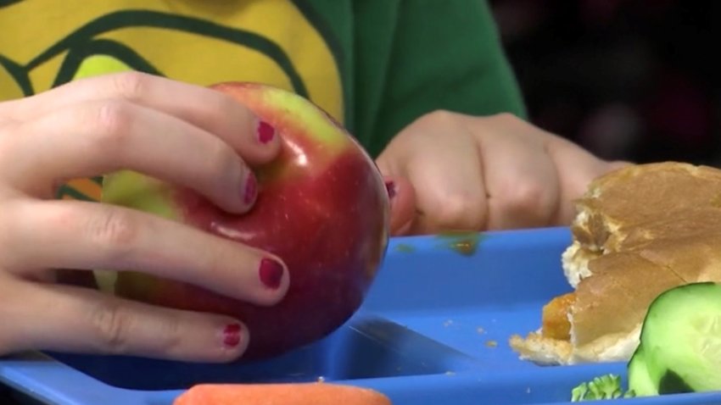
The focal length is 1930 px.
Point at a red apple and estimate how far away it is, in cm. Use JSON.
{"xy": [281, 222], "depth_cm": 48.5}
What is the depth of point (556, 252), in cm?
63.1
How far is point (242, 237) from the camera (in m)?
0.48
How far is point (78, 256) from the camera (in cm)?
47.0
